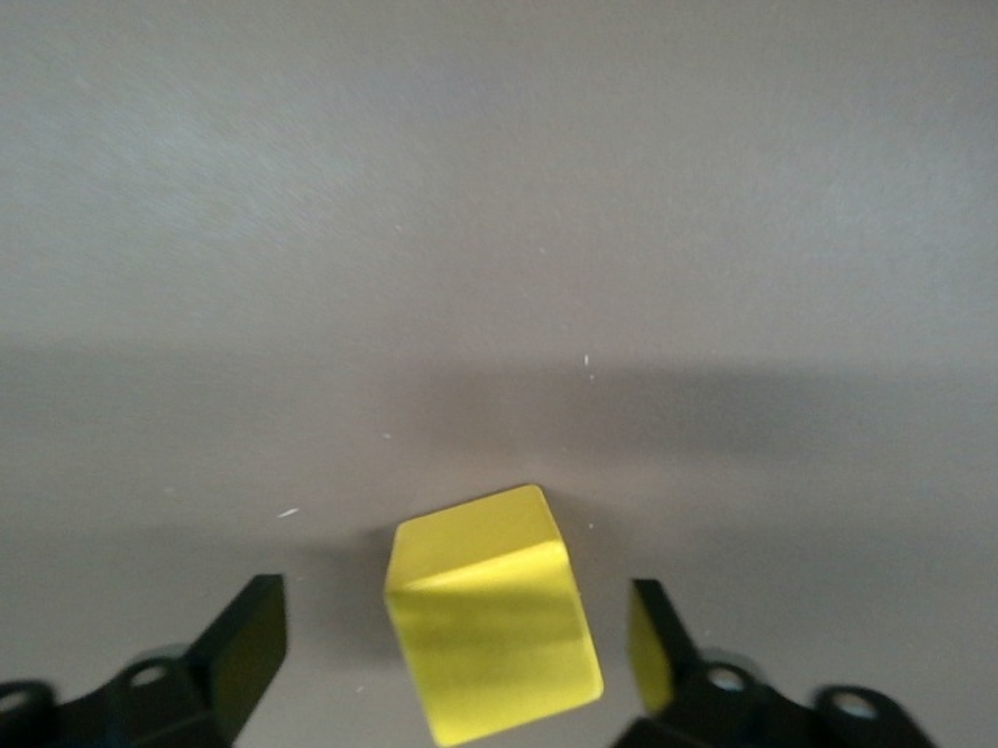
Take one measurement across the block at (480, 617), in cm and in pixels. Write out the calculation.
Actual size ≈ 4.8 cm
Endpoints: (400, 643), (575, 587)
Size in the image = √((575 − 400)² + (643 − 587)²) = 184 px
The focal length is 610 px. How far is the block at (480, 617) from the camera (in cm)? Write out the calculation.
Depth = focal length × actual size / size in the image = 610 × 4.8 / 184 = 15.9 cm
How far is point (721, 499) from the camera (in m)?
0.21
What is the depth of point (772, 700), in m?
0.10
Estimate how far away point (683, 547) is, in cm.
21.3
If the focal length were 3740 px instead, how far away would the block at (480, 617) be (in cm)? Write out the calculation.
Depth = focal length × actual size / size in the image = 3740 × 4.8 / 184 = 97.6 cm
